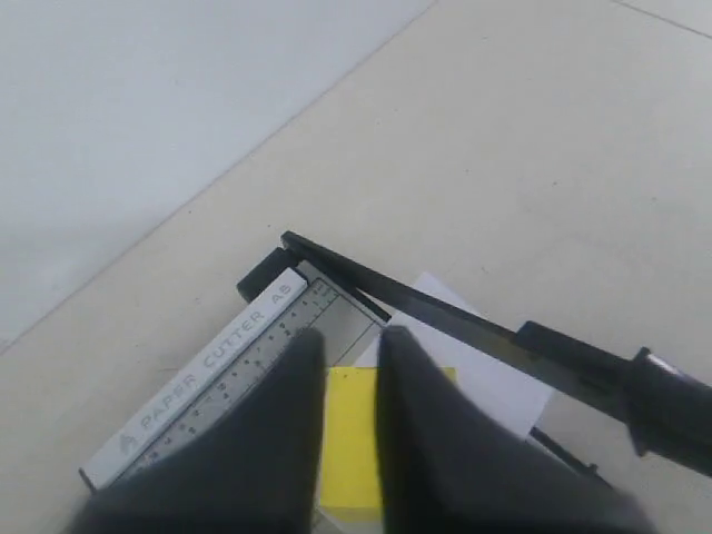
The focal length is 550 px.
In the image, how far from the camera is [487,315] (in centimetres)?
36.0

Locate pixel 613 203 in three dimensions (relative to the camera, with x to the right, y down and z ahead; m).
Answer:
(0.187, -0.028, 0.397)

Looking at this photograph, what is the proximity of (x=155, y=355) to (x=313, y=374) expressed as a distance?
32.3 cm

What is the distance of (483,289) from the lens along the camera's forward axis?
0.371 metres

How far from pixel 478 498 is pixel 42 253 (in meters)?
0.396

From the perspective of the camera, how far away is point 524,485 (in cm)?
5.9

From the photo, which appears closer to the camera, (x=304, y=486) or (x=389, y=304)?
(x=304, y=486)

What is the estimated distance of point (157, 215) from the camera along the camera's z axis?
1.442 feet

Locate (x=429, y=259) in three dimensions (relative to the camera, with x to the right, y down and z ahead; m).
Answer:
(0.054, 0.012, 0.391)

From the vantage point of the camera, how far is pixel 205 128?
0.422m

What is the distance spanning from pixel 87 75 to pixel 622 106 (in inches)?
15.43

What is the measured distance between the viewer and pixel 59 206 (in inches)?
14.51

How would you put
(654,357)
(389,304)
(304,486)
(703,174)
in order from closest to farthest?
(304,486), (654,357), (389,304), (703,174)

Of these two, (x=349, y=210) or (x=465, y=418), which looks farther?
(x=349, y=210)

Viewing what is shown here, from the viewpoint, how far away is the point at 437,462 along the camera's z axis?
6.6 cm

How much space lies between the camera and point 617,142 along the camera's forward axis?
1.398 ft

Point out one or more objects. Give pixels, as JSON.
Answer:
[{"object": "cube", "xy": [355, 445]}]
